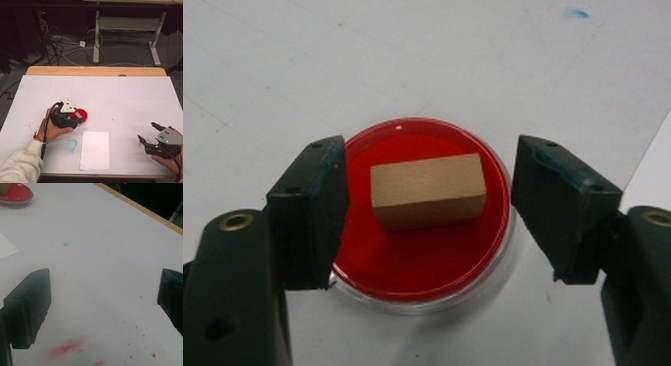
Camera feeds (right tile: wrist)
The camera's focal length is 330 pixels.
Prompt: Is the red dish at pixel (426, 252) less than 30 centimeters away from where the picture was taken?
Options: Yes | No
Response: Yes

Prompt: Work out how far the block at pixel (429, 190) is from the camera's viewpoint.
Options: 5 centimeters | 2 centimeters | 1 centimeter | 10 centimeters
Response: 10 centimeters

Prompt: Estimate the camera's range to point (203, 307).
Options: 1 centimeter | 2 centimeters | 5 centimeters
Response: 5 centimeters

